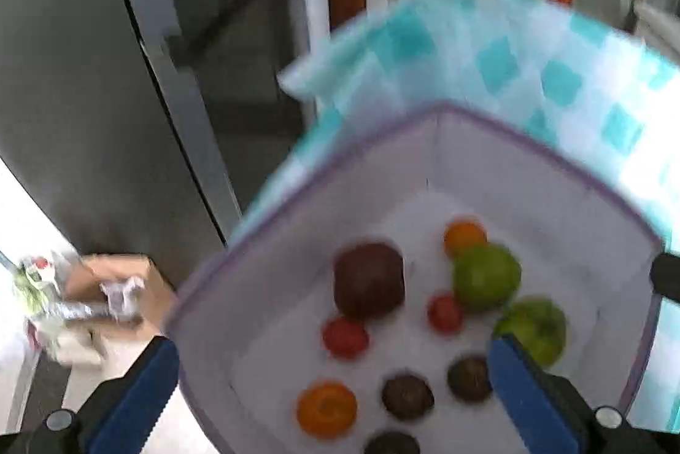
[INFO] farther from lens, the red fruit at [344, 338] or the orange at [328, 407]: The red fruit.
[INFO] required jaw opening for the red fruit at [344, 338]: 34mm.
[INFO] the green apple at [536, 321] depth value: 259mm.
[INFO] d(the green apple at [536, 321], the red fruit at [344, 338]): 153mm.
